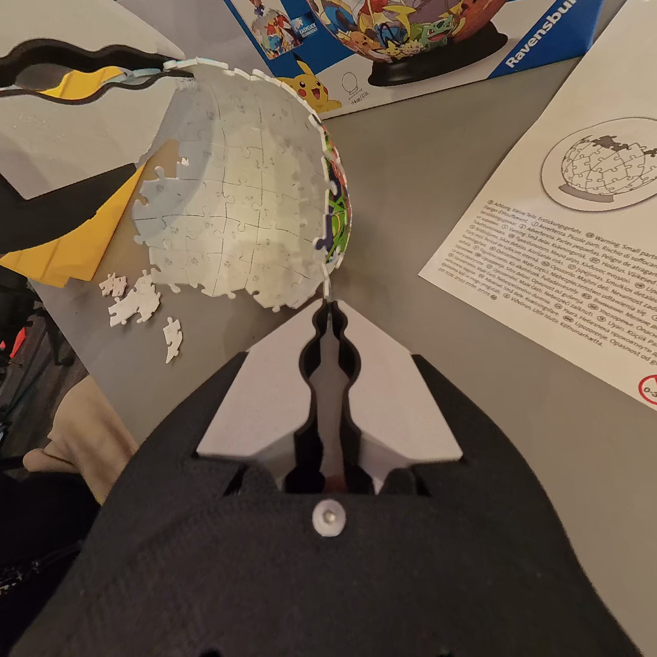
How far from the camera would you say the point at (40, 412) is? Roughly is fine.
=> 211 centimetres
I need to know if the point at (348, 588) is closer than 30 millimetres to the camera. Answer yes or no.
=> no
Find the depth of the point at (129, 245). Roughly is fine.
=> 37 centimetres
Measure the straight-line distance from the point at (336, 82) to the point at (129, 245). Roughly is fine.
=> 33 centimetres
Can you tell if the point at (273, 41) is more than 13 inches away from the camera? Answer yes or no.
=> no
